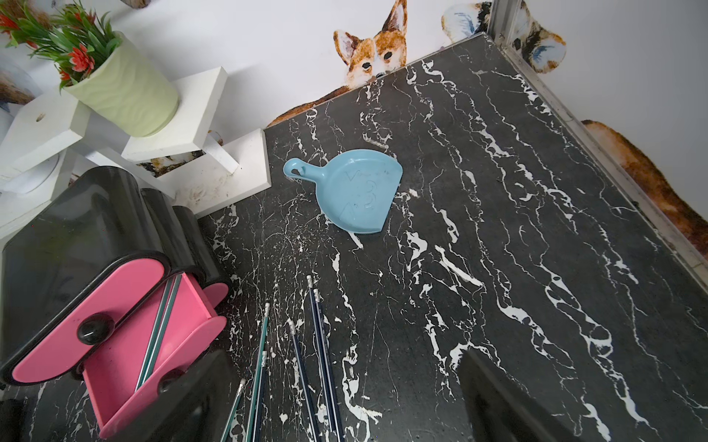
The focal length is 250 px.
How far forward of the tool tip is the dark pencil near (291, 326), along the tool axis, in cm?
20.1 cm

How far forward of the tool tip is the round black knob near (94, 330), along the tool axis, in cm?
12.9 cm

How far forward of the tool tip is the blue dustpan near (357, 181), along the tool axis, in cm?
35.5 cm

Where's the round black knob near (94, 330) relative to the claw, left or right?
Left

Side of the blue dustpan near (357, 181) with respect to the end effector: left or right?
Right

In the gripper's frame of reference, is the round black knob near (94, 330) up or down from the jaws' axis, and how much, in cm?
Down: 13.1 cm

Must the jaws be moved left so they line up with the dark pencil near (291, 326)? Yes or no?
Yes

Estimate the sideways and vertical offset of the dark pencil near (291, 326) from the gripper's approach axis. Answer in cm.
Left: 7.9 cm, down: 20.1 cm

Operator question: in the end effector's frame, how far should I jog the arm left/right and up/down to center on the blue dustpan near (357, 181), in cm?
Right: 2.1 cm, down: 4.3 cm

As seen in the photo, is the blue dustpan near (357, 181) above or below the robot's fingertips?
Above

